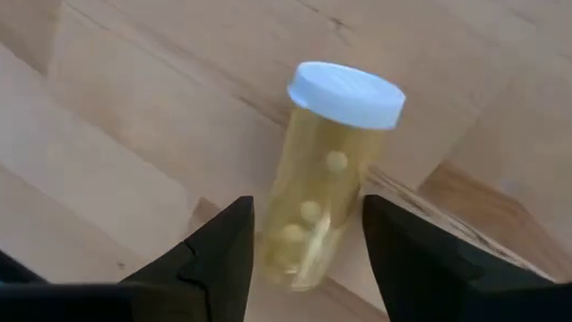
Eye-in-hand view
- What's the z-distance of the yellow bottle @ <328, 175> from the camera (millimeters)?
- 94 mm
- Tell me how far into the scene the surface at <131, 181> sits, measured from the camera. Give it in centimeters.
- 13.0 cm
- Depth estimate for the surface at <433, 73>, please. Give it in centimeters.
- 9.0 cm
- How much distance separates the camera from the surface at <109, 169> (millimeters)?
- 130 mm
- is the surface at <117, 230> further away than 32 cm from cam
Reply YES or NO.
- NO
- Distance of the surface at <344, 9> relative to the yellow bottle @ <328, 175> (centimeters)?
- 4.3 cm
